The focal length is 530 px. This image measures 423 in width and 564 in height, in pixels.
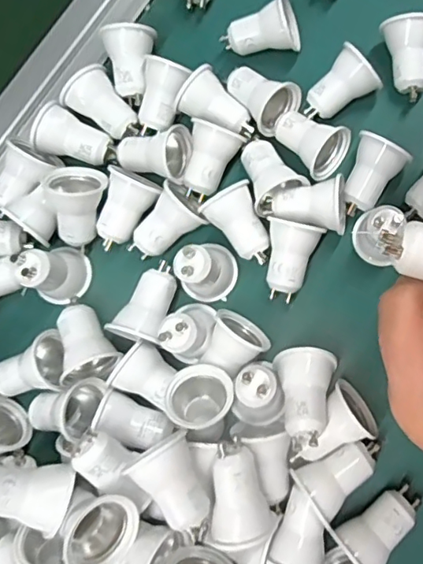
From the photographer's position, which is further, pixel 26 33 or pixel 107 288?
pixel 26 33

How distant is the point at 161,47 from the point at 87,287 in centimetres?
16.5

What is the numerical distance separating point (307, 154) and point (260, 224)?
49 millimetres

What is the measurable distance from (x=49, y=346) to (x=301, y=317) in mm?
146

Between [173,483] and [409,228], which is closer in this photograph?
[409,228]

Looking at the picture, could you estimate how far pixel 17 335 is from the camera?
34.9 centimetres

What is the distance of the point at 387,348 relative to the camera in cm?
19.0

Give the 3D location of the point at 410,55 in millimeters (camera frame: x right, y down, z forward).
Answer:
(116, -132, 280)

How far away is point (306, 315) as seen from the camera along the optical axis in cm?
31.7

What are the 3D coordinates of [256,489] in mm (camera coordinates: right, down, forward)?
(25, 100, 266)

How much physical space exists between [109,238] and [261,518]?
6.77 inches

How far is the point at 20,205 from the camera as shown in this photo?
323 millimetres

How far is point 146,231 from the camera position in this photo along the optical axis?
0.308 m

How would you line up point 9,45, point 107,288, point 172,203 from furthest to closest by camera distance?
point 9,45 → point 107,288 → point 172,203

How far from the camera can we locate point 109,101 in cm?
32.7

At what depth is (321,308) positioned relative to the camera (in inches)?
12.47

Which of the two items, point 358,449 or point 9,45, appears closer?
point 358,449

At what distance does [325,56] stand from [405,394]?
225 mm

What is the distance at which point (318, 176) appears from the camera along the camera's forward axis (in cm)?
30.1

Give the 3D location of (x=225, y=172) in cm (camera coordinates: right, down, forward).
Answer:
(1.2, -6.7, 31.8)

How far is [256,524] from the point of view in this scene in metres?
0.261

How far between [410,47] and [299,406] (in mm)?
210

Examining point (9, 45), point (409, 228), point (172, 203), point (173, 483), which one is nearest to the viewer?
point (409, 228)
